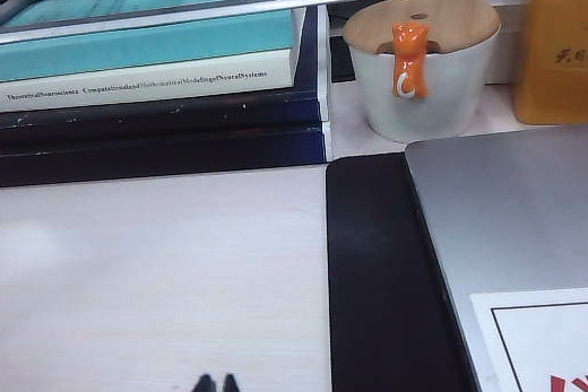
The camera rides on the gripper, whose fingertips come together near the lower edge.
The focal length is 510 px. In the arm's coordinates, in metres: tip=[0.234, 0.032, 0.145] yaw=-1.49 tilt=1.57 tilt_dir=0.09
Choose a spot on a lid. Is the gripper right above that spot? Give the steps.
Lid: at (461, 22)
Spot straight below the gripper: below the image
Error right in the image ≈ 0.127 m
Error up in the image ≈ 0.294 m
Image right, in the arm's axes = (cos(yaw), sin(yaw)) = (cos(-1.49), sin(-1.49)) = (0.081, -0.997)
Image up, in the arm's axes = (-sin(yaw), cos(yaw)) = (0.997, 0.081)
Move = error right × image right + error up × image up = 0.127 × (0.081, -0.997) + 0.294 × (0.997, 0.081) = (0.303, -0.103) m
Target = tip + move = (0.234, 0.032) + (0.303, -0.103) = (0.537, -0.071) m
Distance to move = √(0.303² + (-0.103)²) = 0.320 m
Lined up (within 0.02 m)? 0.320 ≥ 0.02, so no
